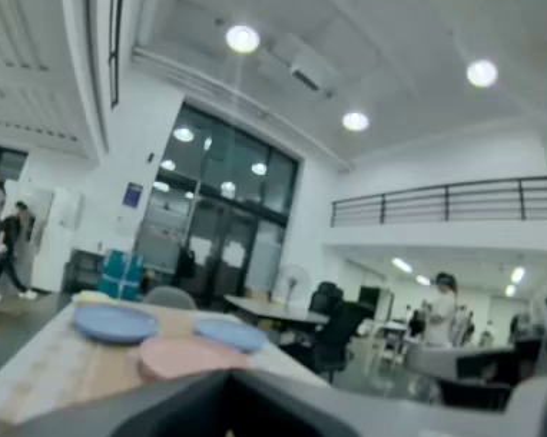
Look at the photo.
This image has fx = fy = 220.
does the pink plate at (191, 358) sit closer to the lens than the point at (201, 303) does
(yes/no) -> Yes
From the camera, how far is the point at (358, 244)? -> Looks like 520.4 cm.
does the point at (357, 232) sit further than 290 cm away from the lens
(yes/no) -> Yes
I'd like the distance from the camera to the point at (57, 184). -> It's 256.5 cm away.
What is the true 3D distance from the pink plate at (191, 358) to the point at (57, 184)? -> Approximately 412.7 cm.
